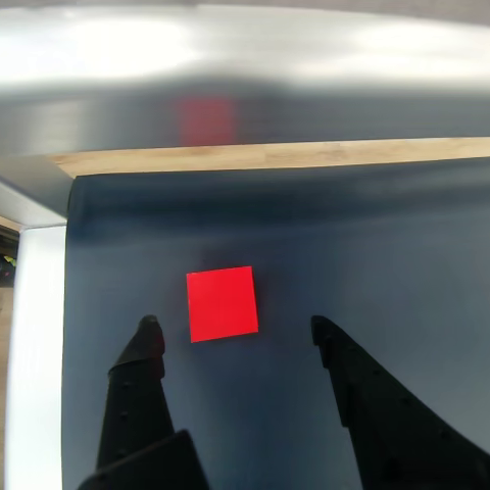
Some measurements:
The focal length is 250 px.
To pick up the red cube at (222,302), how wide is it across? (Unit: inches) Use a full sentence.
The true width of the red cube at (222,302) is 1.2 inches.

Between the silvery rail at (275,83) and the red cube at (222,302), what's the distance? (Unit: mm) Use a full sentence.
Going straight from the silvery rail at (275,83) to the red cube at (222,302) covers 86 millimeters.

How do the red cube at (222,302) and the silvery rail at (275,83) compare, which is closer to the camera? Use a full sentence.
Measured from the camera, the closer of the red cube at (222,302) and the silvery rail at (275,83) is the silvery rail.

